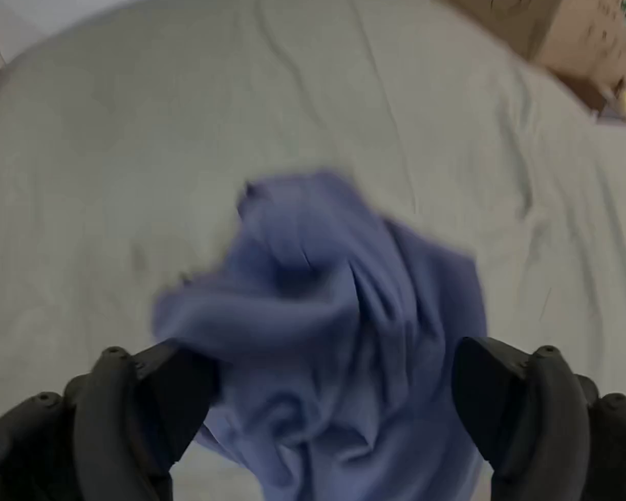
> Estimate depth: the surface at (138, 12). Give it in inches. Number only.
17.7
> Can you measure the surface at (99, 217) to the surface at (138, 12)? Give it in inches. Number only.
24.0
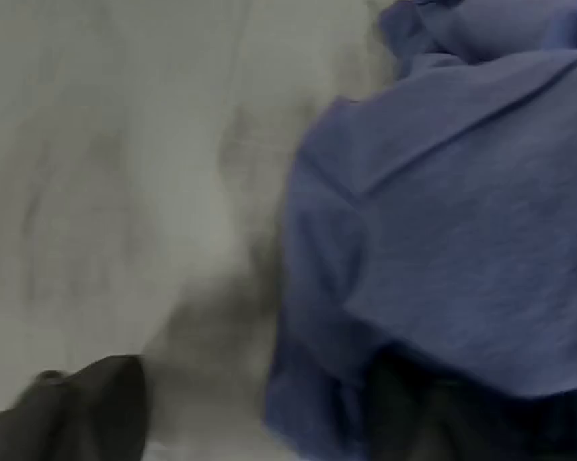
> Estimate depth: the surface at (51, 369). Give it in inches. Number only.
4.1
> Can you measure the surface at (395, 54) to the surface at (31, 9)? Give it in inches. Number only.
7.3
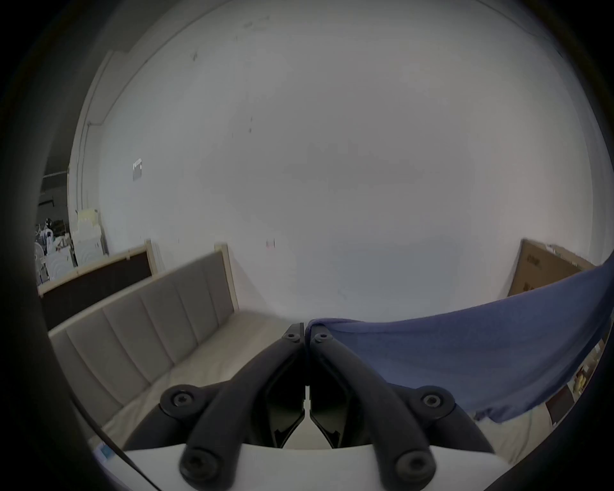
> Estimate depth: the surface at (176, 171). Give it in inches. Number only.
33.4
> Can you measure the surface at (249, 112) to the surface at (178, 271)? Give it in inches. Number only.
29.8
